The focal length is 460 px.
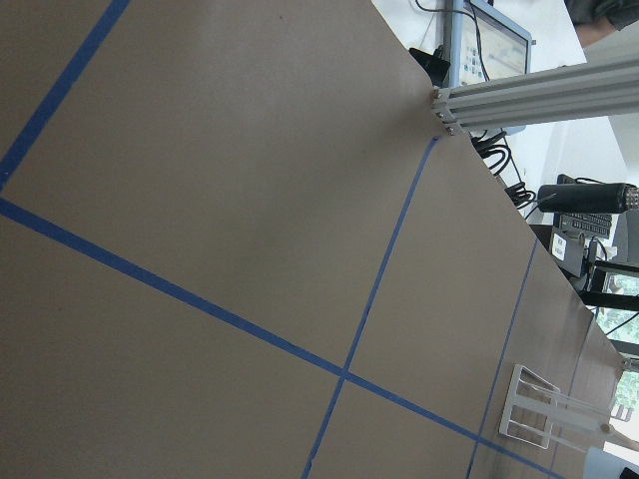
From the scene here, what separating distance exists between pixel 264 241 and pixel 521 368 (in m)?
0.665

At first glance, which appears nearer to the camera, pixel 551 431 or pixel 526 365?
pixel 526 365

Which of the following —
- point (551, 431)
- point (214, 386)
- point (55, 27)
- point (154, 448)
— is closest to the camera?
point (55, 27)

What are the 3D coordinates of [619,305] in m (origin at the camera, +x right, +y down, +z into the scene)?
(0.815, 0.173, 1.260)

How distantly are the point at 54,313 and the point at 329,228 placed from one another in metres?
0.285

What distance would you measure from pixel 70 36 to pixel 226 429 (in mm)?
360

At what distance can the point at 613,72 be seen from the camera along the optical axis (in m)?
0.478

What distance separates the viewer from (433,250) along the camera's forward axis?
26.41 inches

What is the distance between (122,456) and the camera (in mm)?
380

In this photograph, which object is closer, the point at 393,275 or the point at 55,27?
the point at 55,27

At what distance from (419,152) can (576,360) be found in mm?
808

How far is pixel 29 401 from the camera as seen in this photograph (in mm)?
332

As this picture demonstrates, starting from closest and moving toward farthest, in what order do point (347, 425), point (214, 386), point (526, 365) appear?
point (214, 386)
point (347, 425)
point (526, 365)

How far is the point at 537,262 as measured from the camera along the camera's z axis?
929 millimetres

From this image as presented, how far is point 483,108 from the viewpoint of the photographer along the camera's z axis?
59.6cm

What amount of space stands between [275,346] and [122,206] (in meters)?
0.210

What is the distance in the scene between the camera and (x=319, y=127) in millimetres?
505

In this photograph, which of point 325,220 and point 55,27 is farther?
point 325,220

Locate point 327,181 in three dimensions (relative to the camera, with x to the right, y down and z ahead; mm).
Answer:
(9, -68, 518)

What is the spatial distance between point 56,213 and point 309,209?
0.245m

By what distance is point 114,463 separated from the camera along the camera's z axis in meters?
0.376

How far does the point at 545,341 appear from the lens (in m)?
0.984

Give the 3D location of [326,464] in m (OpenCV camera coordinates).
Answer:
(0.008, 0.262, 0.547)
